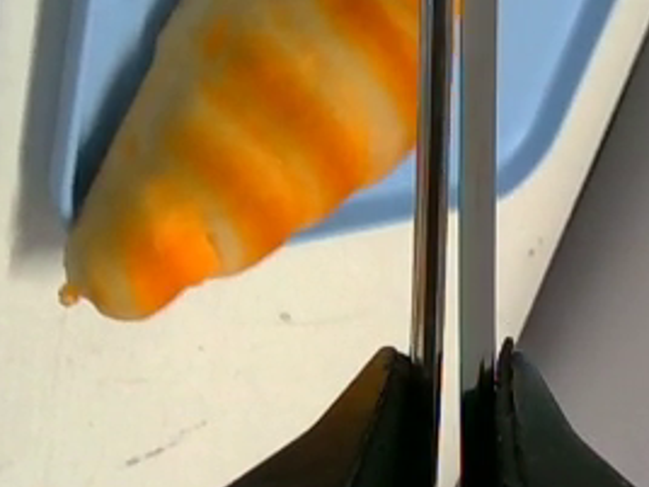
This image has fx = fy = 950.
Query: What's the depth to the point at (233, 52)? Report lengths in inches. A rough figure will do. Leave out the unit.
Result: 9
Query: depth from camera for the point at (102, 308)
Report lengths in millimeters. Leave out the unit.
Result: 255
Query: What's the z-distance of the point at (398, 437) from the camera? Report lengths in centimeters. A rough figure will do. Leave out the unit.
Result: 12
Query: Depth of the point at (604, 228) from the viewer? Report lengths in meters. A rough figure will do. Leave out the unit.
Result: 0.49
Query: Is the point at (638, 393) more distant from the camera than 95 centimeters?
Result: no
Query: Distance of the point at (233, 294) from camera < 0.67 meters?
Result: yes
